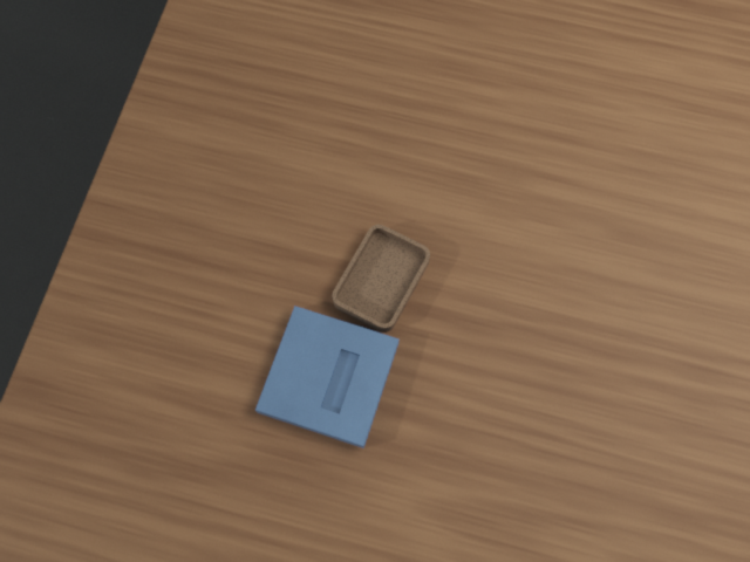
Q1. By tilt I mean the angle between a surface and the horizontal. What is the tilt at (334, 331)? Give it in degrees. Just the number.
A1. 0

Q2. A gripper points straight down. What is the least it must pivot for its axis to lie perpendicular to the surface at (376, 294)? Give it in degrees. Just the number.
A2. 0

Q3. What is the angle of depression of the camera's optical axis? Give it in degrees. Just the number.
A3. 71

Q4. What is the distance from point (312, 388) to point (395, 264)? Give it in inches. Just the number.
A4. 4

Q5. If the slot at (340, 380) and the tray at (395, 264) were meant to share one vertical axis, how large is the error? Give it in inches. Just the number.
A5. 3

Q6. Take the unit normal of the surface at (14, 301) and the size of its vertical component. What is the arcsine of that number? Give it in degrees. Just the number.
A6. 90

